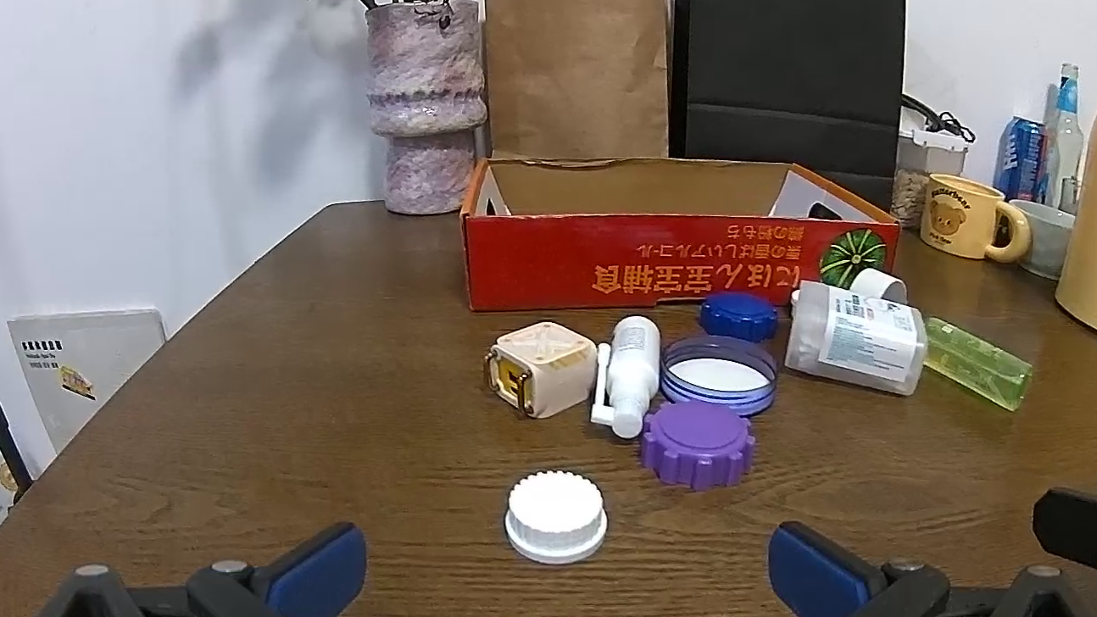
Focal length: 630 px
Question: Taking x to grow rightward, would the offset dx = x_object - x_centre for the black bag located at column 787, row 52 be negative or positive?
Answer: positive

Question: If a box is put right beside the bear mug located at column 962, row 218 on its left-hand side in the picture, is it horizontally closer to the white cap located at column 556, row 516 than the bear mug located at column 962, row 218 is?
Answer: yes

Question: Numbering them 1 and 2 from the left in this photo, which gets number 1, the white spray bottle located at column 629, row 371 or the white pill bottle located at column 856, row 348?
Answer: the white spray bottle

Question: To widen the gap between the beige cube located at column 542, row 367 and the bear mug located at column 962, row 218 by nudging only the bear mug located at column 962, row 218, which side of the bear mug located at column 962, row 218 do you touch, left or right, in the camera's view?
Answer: left

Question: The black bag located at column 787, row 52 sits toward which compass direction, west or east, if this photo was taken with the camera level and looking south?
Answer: west

